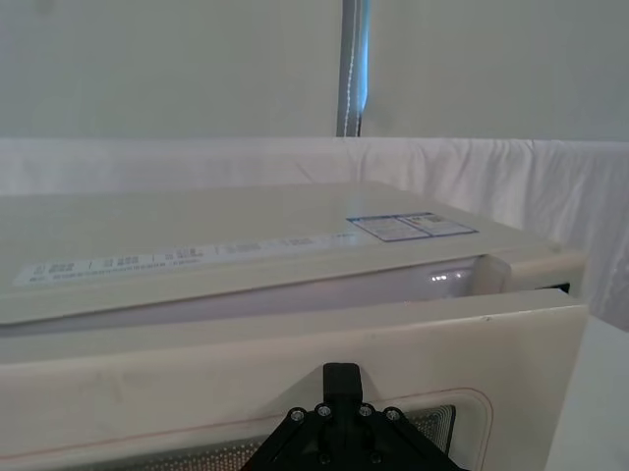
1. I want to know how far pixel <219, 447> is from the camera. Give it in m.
~0.173 meters
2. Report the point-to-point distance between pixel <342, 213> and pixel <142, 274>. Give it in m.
~0.199 meters
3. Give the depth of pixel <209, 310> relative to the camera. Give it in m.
~0.199 meters
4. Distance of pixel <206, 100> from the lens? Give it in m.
~0.724 meters
